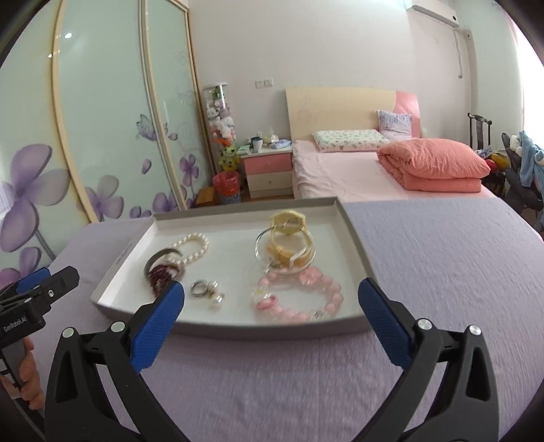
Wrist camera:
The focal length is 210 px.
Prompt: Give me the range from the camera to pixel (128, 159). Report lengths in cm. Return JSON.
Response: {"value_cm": 96.1}

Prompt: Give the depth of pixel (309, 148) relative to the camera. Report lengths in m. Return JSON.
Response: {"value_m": 1.754}

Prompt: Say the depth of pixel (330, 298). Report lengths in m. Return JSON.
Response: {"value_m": 0.196}

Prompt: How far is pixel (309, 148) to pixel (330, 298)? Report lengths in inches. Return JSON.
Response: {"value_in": 68.4}

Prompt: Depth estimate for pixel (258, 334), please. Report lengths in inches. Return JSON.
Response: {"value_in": 6.3}

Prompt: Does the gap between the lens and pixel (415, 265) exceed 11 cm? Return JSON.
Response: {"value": true}

